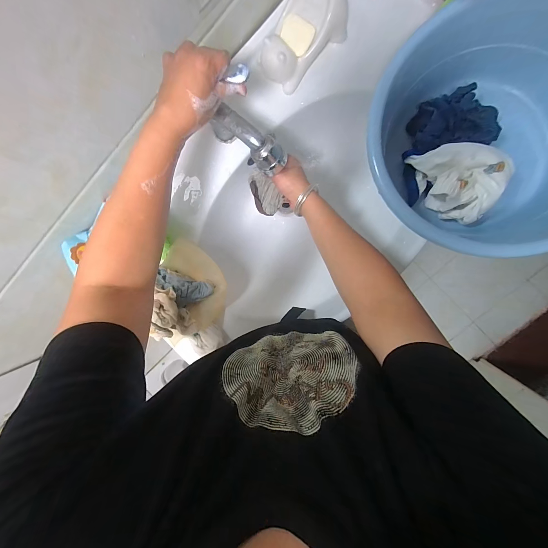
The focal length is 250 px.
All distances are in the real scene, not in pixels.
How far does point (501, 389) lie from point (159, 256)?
134.3 cm

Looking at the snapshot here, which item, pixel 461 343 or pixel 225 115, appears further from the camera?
pixel 461 343

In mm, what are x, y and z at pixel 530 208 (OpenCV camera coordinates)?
(411, -105, 402)

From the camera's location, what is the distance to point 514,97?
17.74 inches

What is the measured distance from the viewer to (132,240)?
0.288 metres

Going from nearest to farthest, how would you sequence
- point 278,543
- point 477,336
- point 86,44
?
1. point 278,543
2. point 86,44
3. point 477,336

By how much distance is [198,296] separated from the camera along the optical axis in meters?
0.508

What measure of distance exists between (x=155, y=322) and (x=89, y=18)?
1.320 ft

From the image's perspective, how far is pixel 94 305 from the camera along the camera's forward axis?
261 mm

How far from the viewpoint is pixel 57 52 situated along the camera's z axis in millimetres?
275

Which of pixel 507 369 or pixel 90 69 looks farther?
pixel 507 369

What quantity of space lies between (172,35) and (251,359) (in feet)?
1.474

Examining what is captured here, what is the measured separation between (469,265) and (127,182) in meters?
1.479

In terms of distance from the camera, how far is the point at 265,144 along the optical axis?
1.273 ft

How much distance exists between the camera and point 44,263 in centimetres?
50.6

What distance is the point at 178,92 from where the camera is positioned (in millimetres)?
288

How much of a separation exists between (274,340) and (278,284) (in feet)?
0.853

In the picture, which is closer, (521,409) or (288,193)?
(288,193)

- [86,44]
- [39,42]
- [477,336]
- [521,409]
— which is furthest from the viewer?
[477,336]

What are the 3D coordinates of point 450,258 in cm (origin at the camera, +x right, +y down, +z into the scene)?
(90.1, -7.7, 128.3)

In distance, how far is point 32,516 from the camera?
13.2 cm

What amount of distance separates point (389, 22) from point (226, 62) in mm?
394

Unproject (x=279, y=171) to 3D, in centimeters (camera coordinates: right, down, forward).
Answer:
(0.9, -17.6, 42.9)
